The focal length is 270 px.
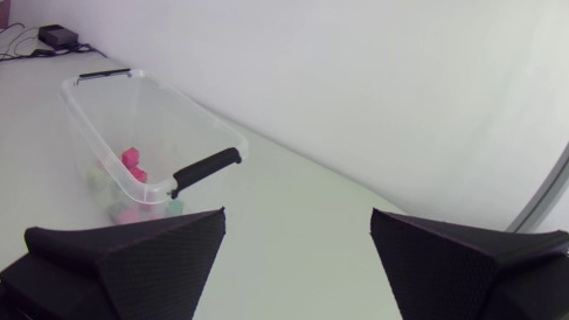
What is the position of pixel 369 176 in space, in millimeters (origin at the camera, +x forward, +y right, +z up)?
(776, 257, -53)

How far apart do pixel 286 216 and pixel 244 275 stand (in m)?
0.179

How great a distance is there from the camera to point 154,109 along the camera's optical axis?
43.8 cm

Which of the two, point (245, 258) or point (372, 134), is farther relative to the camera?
point (372, 134)

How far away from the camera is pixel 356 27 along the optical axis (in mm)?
604

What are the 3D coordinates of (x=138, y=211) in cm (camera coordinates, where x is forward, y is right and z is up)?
(27.1, -16.9, -6.1)

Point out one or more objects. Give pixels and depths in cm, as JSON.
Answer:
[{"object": "pink brick", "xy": [131, 161], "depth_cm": 44.7}, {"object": "container", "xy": [189, 126], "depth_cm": 40.9}]

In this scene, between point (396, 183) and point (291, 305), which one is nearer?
point (291, 305)

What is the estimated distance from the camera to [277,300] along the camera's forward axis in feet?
1.224

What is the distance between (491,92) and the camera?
1.869 ft

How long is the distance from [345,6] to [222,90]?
429mm

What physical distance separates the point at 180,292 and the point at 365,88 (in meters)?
0.686

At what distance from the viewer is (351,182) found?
2.515ft

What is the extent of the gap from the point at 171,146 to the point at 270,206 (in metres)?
0.238

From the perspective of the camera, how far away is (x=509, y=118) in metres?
0.579

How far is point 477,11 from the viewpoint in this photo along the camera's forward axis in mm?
487

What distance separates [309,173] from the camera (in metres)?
0.721

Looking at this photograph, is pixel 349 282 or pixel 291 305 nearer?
pixel 291 305
